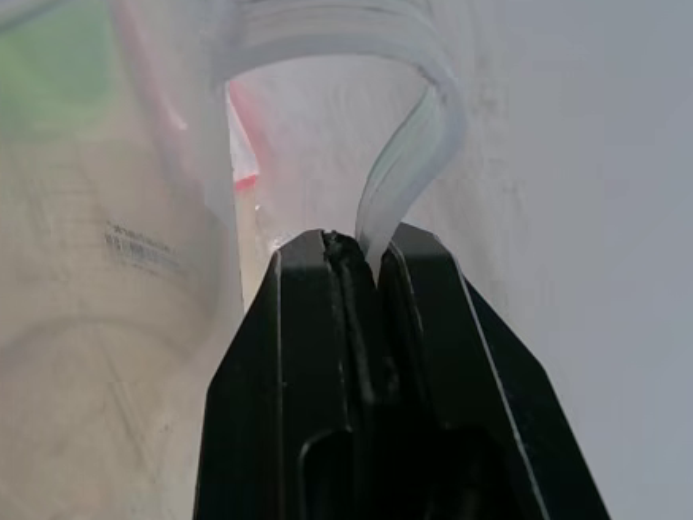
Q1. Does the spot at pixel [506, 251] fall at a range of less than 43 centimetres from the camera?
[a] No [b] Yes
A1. [a] No

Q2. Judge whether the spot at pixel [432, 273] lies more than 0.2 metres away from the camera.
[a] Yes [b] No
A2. [b] No

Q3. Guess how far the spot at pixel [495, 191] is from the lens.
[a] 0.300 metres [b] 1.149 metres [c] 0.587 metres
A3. [c] 0.587 metres

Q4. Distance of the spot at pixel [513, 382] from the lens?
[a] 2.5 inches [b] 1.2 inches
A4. [a] 2.5 inches

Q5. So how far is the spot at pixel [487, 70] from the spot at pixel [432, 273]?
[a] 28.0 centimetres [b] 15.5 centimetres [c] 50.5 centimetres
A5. [c] 50.5 centimetres

